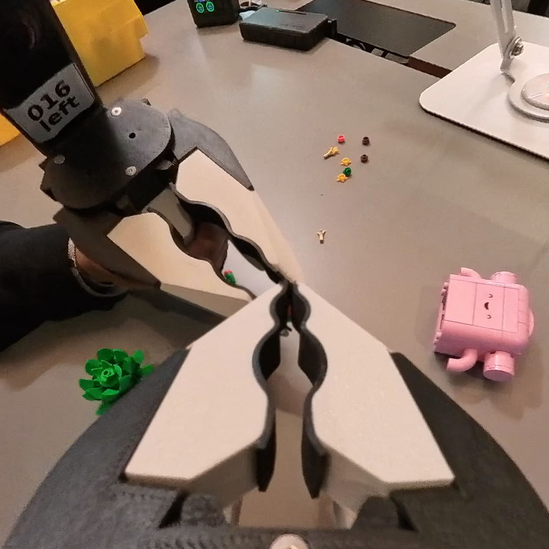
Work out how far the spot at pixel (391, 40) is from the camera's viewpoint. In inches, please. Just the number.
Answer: 20.0
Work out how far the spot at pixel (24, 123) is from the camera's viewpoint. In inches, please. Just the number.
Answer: 7.1
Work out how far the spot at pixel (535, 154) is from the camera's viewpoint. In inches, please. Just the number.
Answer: 12.7
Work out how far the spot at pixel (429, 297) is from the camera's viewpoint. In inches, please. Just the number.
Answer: 10.2
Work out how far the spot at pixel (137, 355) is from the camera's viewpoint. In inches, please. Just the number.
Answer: 9.9
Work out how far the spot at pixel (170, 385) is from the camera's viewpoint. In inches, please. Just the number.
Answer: 3.2
